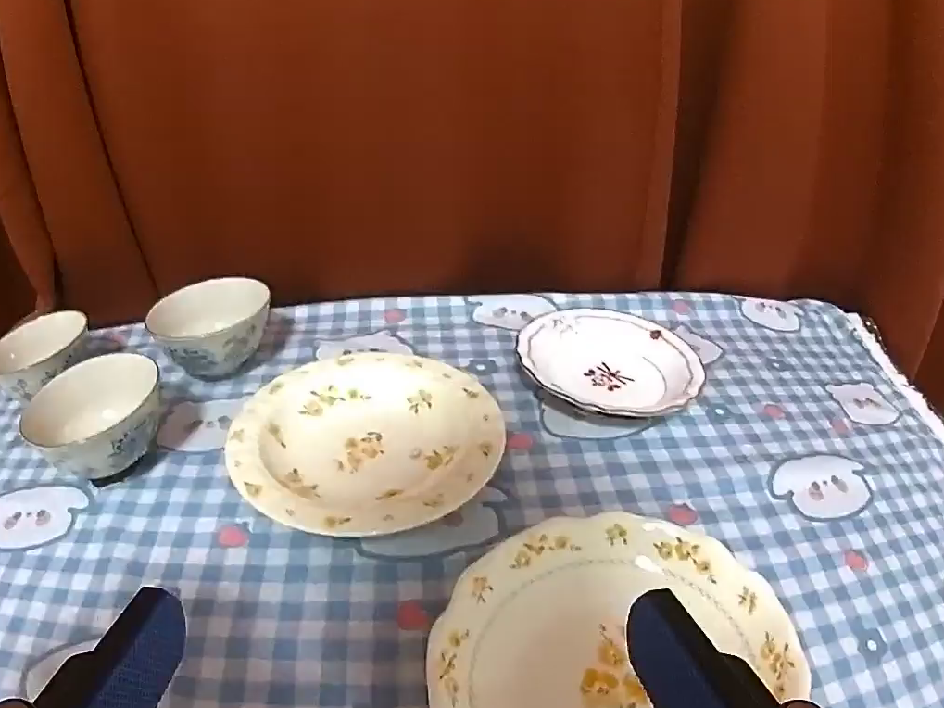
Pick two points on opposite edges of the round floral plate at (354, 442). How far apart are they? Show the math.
Actual size ≈ 20.4 cm
Edge pixels: (225, 444), (504, 444)
Size in the image = 504 - 225 = 279 px
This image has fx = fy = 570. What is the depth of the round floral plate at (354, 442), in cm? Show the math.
Depth = focal length × actual size / size in the image = 570 × 20.4 / 279 = 41.7 cm
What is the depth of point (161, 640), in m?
0.097
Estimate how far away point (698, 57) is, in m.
0.451
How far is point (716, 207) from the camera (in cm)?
56.1
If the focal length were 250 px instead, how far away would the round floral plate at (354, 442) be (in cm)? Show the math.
Depth = focal length × actual size / size in the image = 250 × 20.4 / 279 = 18.3 cm
